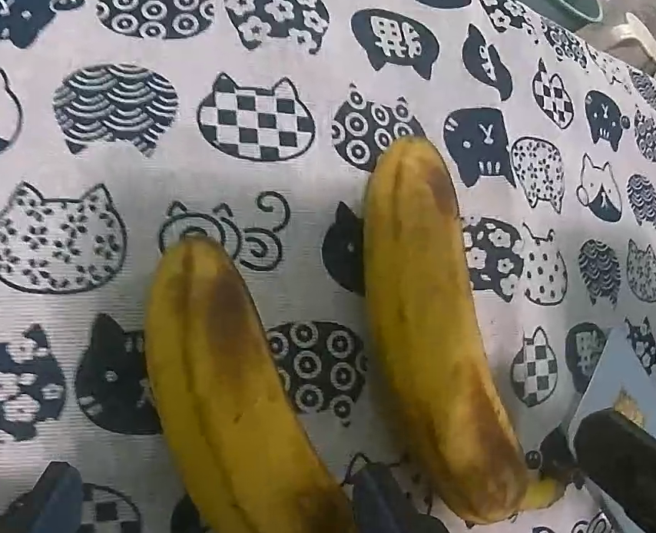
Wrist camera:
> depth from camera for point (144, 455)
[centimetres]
Roughly 11.8 cm from the viewpoint.
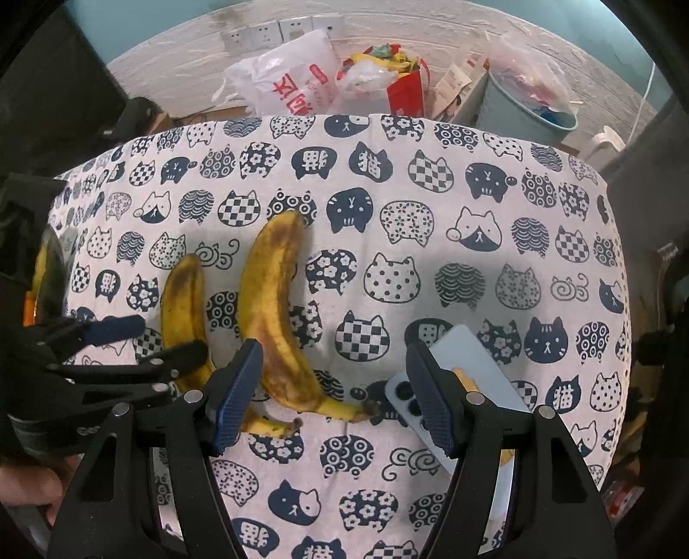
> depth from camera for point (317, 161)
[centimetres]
Roughly 20.6 cm from the viewpoint.
